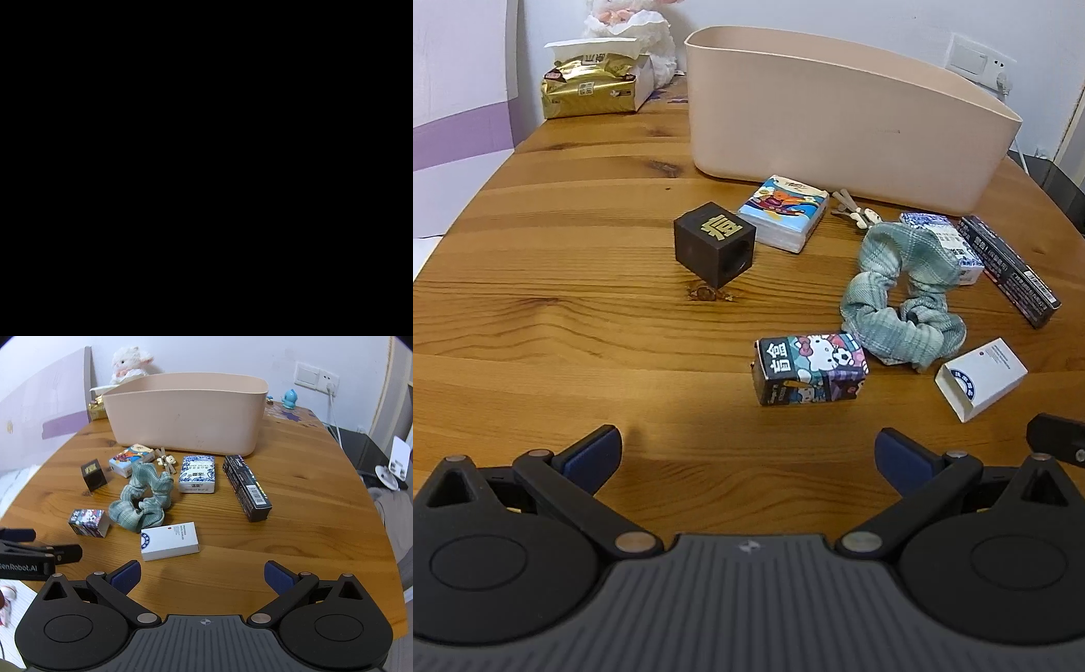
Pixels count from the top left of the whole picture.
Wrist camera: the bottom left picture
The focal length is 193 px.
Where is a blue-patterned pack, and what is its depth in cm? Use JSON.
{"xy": [197, 474], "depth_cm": 24.9}
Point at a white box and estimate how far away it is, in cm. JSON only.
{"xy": [169, 542], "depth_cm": 19.3}
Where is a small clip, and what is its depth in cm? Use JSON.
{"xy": [166, 461], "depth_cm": 28.7}
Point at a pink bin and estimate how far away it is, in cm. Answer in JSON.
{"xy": [188, 421], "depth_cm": 26.4}
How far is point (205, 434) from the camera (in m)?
0.279
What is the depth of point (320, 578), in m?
0.178
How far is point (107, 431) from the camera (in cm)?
41.4
